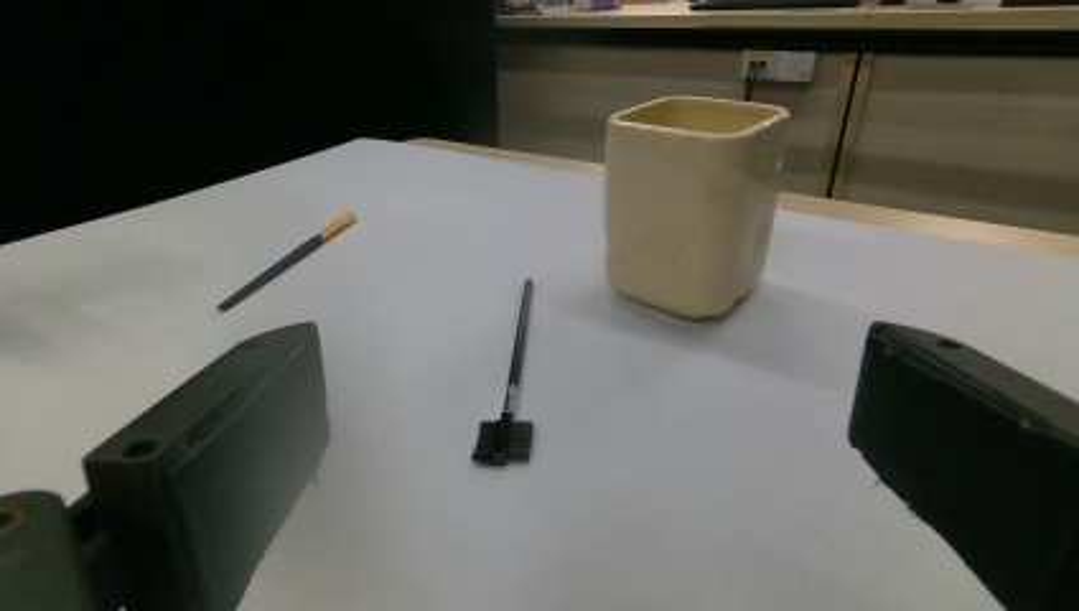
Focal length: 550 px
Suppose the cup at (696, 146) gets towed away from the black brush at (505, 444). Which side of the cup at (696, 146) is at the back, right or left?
left
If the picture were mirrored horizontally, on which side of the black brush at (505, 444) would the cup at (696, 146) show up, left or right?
left
